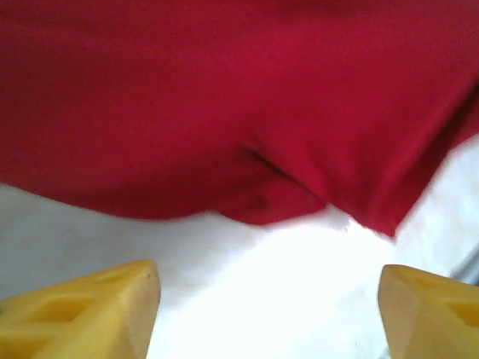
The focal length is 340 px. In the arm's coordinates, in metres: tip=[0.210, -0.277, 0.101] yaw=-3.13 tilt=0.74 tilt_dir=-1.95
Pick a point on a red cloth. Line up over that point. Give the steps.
Red cloth: at (260, 86)
Where the gripper would land: (215, 256)
Offset right in the picture ≈ 0.017 m
Offset up in the picture ≈ 0.088 m
Picture right, in the arm's axes = (cos(yaw), sin(yaw)) = (cos(-3.13), sin(-3.13)) = (-1.000, -0.012)
Picture up, in the arm's axes = (-sin(yaw), cos(yaw)) = (0.012, -1.000)
Move = offset right × picture right + offset up × picture up = 0.017 × (-1.000, -0.012) + 0.088 × (0.012, -1.000) = (-0.016, -0.088) m
Goal = tip + move = (0.210, -0.277) + (-0.016, -0.088) = (0.194, -0.365) m
Length of the move = √((-0.016)² + (-0.088)²) = 0.089 m
Lined up to begin with (within 0.02 m)? 0.089 ≥ 0.02, so no
